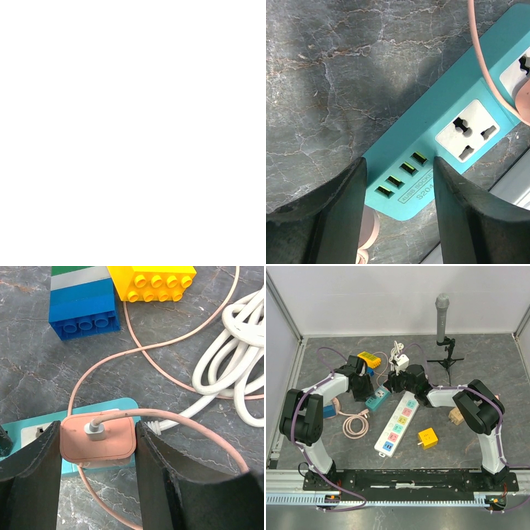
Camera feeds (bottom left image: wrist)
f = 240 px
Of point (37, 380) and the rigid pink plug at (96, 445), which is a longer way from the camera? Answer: Point (37, 380)
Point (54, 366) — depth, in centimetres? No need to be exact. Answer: 24cm
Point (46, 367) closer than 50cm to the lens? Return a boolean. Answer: True
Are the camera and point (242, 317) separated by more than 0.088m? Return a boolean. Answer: True
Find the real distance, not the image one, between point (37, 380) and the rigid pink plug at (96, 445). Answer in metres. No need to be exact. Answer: 0.14m
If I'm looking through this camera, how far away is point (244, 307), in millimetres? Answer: 208mm
